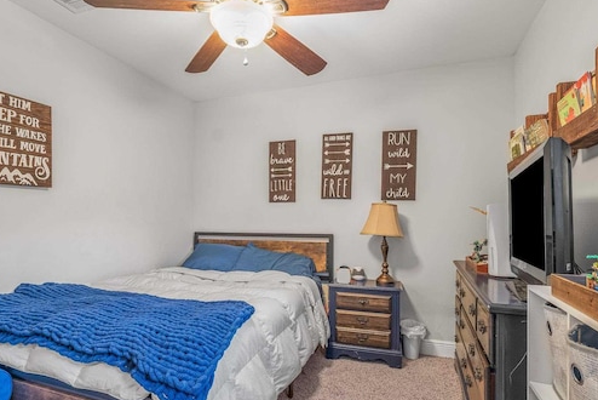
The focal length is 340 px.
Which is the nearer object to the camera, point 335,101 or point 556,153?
point 556,153

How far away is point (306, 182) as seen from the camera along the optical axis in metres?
3.48

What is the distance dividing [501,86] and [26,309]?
3.70m

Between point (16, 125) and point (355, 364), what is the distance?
2991 mm

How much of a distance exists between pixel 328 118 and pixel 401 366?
2.35 meters

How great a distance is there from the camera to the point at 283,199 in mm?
3526

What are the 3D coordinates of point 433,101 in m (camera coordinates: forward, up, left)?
(3.15, 0.88, -1.22)

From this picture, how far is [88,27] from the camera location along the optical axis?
2515 mm

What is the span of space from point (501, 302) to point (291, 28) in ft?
7.19

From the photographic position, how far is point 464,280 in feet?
6.82

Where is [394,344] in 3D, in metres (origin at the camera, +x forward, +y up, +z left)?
(2.73, -1.19, -0.78)

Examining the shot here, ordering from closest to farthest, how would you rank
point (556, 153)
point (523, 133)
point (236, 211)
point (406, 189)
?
point (556, 153) < point (523, 133) < point (406, 189) < point (236, 211)

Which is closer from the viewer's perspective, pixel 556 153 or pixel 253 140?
pixel 556 153

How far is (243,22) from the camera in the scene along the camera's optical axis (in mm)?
1642

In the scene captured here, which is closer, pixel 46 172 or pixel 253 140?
pixel 46 172

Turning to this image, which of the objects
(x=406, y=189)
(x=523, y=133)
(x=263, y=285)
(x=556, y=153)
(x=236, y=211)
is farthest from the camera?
(x=236, y=211)

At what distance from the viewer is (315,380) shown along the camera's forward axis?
2.46 meters

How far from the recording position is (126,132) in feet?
10.1

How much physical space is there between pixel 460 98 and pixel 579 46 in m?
1.35

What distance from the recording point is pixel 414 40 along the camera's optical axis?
2698 mm

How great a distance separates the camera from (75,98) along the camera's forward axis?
8.68 feet

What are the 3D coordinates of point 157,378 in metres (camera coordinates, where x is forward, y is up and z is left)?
(1.14, -0.63, 0.49)

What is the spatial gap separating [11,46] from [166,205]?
1.73 metres
